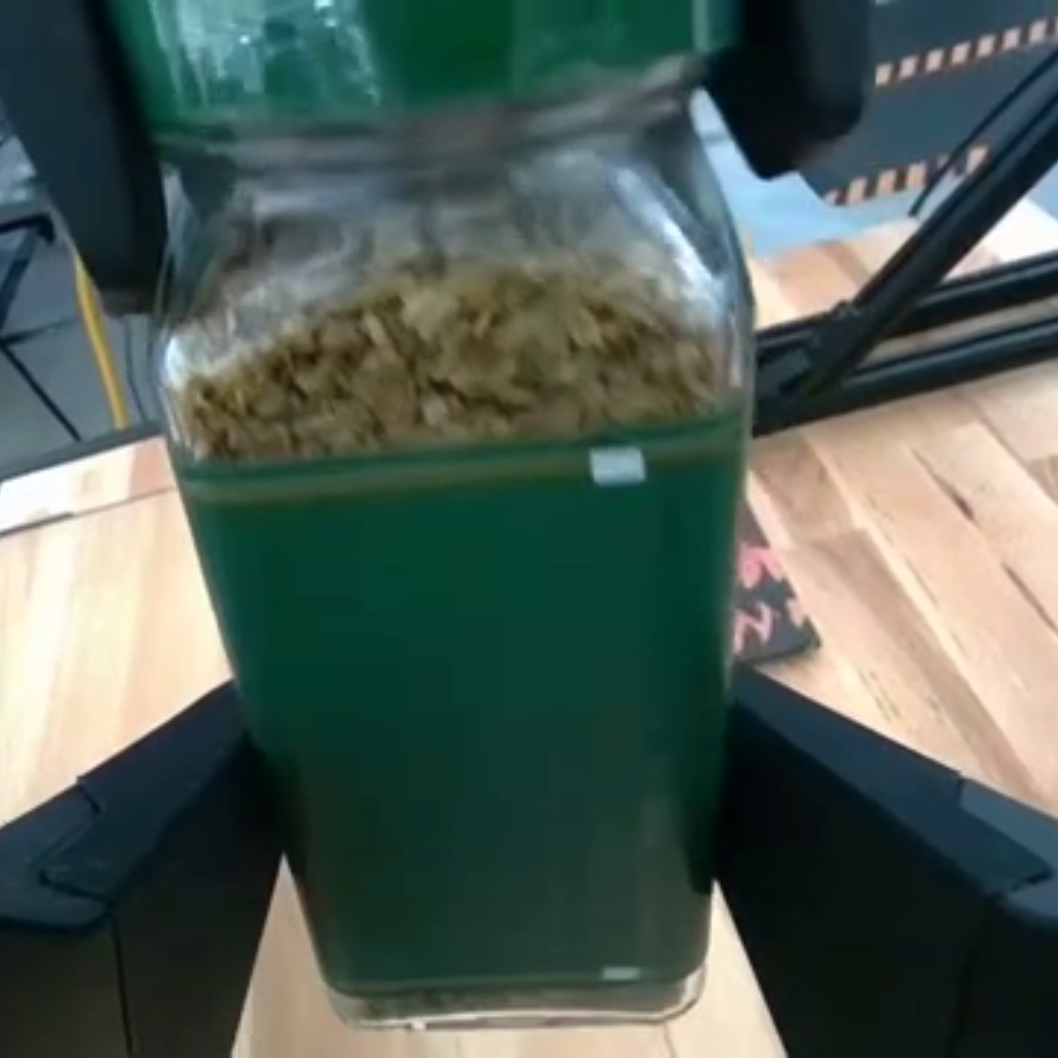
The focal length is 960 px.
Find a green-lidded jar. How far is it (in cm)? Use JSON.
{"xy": [454, 351], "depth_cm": 6.6}
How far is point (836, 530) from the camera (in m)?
0.49
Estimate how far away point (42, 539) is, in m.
0.40
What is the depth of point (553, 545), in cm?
7.2
